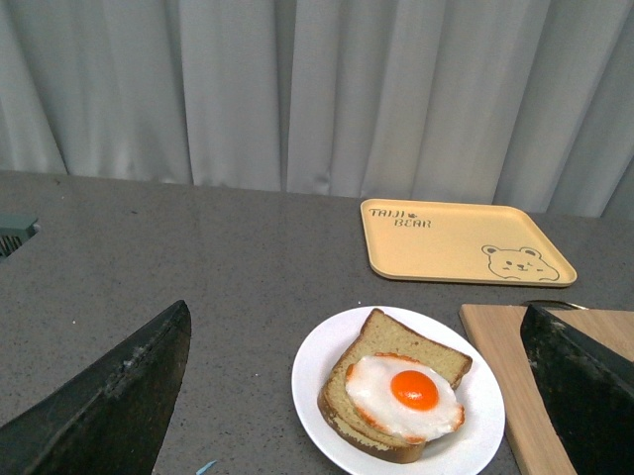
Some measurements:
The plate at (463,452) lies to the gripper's right.
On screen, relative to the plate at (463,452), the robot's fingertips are higher.
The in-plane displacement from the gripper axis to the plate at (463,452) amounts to 114 mm right and 247 mm down.
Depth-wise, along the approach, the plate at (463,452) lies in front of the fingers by 119 mm.
